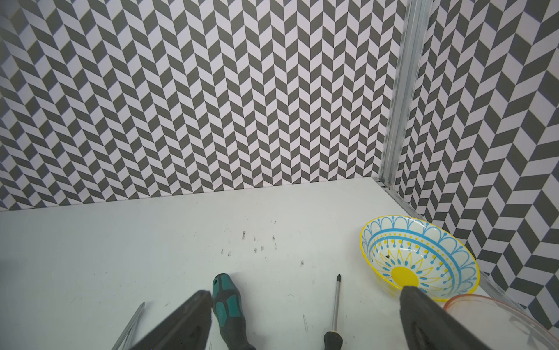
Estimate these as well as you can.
To center the black-handled screwdriver at pixel <336, 302> on the tool axis, the gripper moves 0.046 m to the right and 0.133 m down.
The forward offset of the patterned bowl at pixel <419, 260> from the gripper's fingertips along the tool axis is 0.130 m.
The range from the camera to the black-handled screwdriver at pixel <336, 302> is 0.230 m.
I need to move sideways to line up with the patterned bowl at pixel <419, 260>, and the move is 0.165 m to the right.
